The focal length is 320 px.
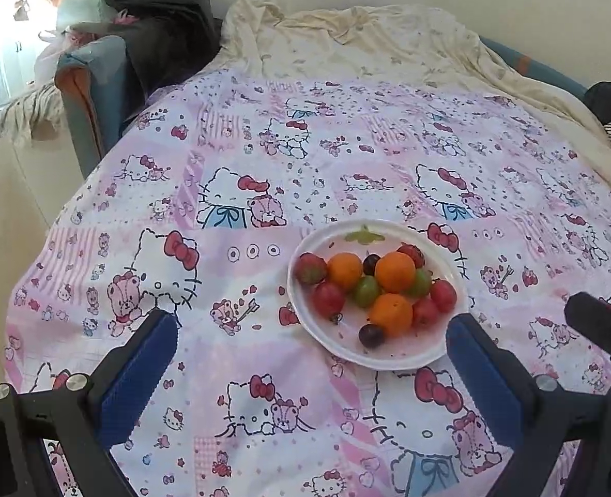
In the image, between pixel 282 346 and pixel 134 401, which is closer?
pixel 134 401

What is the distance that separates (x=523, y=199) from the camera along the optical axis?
0.46 metres

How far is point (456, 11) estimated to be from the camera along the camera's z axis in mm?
1217

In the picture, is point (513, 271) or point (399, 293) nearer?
point (399, 293)

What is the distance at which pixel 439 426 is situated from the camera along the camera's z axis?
9.04 inches

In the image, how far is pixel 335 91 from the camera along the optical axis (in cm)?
75.4

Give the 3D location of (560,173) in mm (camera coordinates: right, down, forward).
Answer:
(613, -166, 570)

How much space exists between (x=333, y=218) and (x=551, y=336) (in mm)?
317

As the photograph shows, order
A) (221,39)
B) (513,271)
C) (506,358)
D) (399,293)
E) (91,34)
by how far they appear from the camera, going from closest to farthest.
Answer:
1. (506,358)
2. (399,293)
3. (513,271)
4. (91,34)
5. (221,39)

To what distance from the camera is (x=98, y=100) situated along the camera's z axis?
38.8 cm

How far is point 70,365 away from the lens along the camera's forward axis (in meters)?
0.21

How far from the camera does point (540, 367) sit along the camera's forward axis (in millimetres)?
258

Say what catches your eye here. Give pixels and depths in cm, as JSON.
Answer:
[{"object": "plate", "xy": [412, 359], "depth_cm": 27.4}, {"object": "grapes", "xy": [365, 290], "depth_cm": 31.9}]

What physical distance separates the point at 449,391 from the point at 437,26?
1575 mm

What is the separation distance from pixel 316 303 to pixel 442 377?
14.7cm

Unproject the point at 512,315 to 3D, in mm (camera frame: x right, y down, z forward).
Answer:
(243, 84, 315)

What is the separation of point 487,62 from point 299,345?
140.3cm

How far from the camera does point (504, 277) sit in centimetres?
35.8
